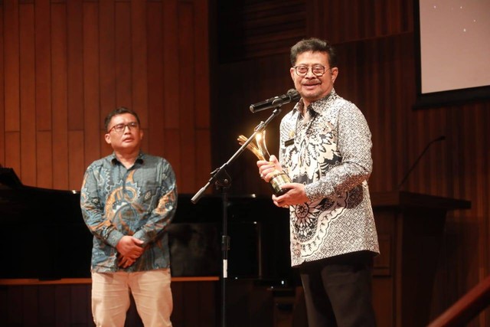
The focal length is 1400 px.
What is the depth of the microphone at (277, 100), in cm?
597.3
